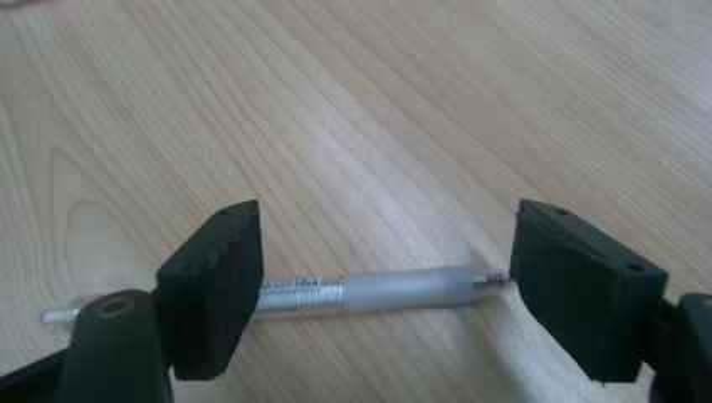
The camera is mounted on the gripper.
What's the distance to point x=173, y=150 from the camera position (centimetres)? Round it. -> I'd estimate 14 cm.
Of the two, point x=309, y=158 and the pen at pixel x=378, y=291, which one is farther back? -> The more distant is point x=309, y=158.
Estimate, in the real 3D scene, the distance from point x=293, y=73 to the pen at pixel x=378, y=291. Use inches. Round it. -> Just about 4 in.
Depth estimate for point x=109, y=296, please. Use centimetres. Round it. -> Depth: 7 cm.
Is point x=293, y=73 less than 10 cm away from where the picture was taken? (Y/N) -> N.
